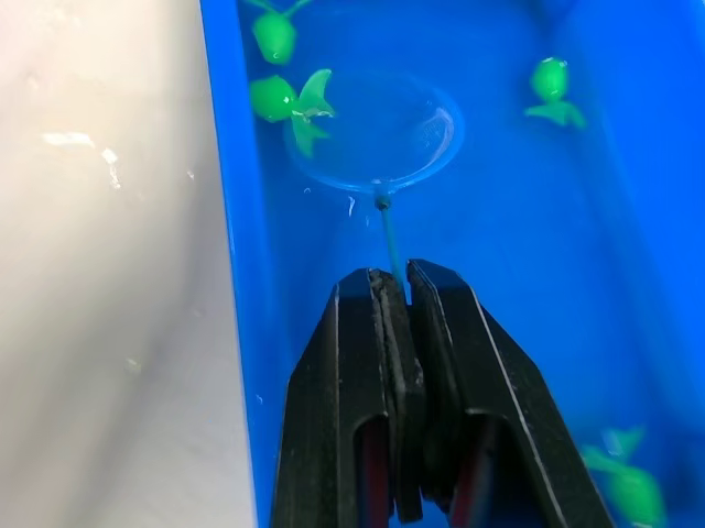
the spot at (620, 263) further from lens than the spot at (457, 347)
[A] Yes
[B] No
A
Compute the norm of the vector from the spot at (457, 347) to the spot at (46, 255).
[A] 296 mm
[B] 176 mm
B
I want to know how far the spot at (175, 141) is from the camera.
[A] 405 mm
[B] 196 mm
B
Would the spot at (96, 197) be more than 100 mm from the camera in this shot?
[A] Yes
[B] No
A
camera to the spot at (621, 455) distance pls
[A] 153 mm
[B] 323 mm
A
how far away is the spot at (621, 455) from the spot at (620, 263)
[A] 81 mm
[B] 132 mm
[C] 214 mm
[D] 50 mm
A
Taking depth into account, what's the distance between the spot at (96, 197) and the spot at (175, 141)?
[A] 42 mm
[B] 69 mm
A
